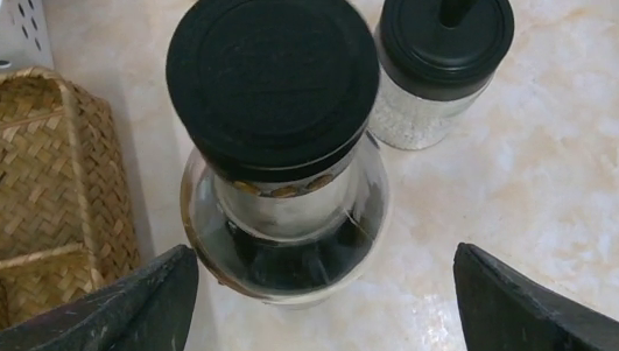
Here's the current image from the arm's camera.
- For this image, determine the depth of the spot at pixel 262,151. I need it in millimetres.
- Looks like 91 millimetres.
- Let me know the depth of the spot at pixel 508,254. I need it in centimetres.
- 31.2 centimetres or so.
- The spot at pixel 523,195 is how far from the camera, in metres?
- Looks like 0.320 metres.
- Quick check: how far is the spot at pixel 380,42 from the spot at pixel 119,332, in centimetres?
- I get 18.9 centimetres.
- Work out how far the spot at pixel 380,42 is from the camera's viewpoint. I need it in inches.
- Around 9.6 inches.
